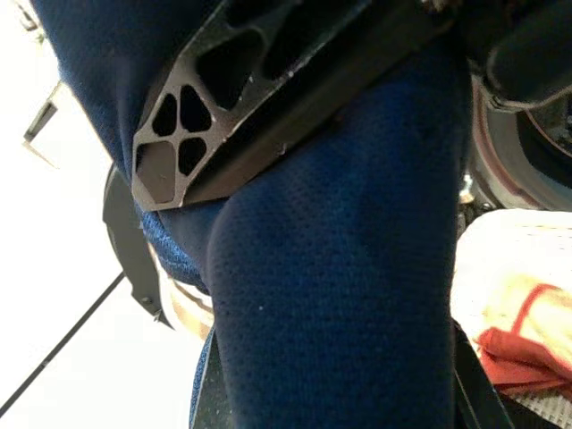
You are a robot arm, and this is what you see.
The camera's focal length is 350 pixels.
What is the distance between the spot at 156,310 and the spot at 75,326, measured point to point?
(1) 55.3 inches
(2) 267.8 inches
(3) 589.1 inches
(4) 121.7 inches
(1) 55.3 inches
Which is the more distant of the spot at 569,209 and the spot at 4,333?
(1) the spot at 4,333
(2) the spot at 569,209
(1) the spot at 4,333
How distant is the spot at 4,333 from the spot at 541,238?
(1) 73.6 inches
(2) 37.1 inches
(1) 73.6 inches
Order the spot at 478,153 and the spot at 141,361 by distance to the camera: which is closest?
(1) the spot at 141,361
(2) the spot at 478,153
(2) the spot at 478,153
